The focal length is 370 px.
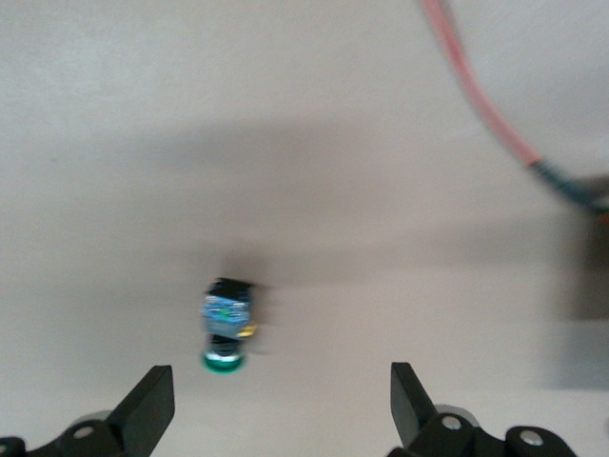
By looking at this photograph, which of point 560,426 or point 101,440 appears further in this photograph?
point 560,426

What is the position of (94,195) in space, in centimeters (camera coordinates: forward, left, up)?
(30.6, 17.8, 3.1)

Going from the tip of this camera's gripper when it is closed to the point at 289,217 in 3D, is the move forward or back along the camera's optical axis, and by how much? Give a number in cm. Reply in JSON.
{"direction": "forward", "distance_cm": 12.5}

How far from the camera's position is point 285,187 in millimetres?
280

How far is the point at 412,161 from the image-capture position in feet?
0.848

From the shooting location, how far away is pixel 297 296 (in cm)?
31.7

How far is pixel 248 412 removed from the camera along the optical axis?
1.248ft

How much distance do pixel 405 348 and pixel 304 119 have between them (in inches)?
8.29

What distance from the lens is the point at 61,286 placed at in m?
0.350

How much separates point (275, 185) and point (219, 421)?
272 millimetres

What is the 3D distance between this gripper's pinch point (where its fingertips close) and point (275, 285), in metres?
0.153

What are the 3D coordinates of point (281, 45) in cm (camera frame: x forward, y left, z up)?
(24.2, 1.7, 12.3)

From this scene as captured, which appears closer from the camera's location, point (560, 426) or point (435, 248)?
point (435, 248)

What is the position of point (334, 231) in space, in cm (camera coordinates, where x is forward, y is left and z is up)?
(28.8, -2.1, 0.1)

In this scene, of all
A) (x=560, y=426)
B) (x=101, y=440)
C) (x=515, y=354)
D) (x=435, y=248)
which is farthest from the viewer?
(x=560, y=426)

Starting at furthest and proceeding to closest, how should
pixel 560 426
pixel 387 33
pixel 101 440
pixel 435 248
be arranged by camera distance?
pixel 560 426
pixel 435 248
pixel 387 33
pixel 101 440

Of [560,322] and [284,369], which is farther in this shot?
[284,369]

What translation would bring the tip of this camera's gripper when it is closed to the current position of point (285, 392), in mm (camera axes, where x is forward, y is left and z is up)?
(198, 11, -96)

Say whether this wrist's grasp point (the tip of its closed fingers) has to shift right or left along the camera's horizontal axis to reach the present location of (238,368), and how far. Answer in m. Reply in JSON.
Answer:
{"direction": "left", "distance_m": 0.051}

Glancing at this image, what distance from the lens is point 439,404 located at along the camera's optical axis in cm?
33.9

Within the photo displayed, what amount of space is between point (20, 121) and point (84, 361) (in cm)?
24.4

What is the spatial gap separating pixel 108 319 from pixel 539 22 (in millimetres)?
418

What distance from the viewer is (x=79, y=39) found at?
259 mm

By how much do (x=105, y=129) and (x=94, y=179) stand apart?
4.5 cm

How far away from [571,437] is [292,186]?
0.338m

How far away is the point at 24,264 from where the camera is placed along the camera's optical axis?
0.346 meters

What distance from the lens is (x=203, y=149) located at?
0.910 feet
